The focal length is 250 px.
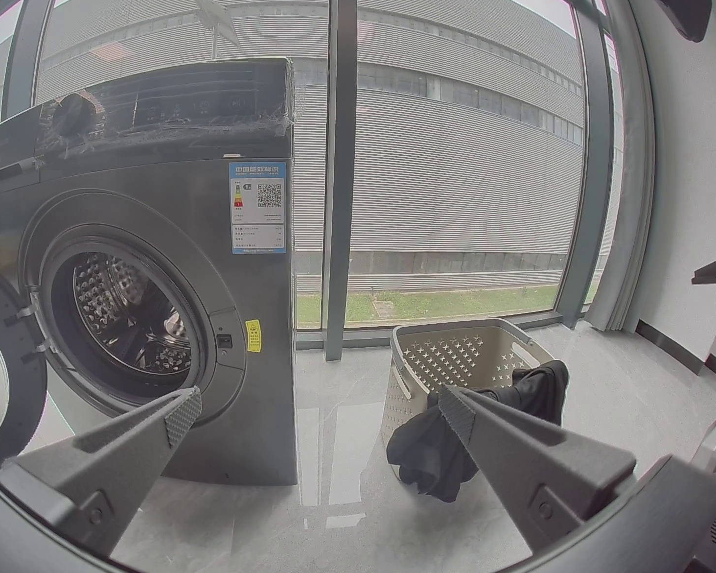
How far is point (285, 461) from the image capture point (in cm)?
47.6

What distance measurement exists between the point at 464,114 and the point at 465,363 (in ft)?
3.095

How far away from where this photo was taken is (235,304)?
314 mm

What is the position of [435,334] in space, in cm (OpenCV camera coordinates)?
(21.1, 13.0, 68.7)

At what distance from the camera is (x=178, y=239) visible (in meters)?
0.264

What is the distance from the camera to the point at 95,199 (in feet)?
0.690

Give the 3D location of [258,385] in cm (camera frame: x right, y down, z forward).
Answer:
(-15.3, 16.2, 37.5)

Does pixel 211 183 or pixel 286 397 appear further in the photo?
pixel 286 397

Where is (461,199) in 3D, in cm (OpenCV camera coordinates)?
(45.4, -36.3, 104.1)

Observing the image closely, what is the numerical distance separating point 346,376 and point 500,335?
55.8cm

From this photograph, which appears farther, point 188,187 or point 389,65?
point 389,65

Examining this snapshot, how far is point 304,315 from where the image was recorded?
1.061 m

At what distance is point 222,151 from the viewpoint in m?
0.234

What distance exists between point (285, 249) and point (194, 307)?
159 millimetres

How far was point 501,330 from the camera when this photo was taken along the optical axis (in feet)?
2.315

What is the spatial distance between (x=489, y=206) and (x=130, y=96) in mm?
1270

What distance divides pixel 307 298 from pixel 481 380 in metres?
0.702

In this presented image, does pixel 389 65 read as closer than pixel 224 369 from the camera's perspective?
No

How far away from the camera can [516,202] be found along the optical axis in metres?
1.119

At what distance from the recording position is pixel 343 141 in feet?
2.342

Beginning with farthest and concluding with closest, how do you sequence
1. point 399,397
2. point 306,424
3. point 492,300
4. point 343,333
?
point 492,300 > point 343,333 > point 306,424 > point 399,397

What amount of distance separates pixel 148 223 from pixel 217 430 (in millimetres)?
386

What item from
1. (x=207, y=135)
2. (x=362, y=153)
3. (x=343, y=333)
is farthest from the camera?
(x=343, y=333)
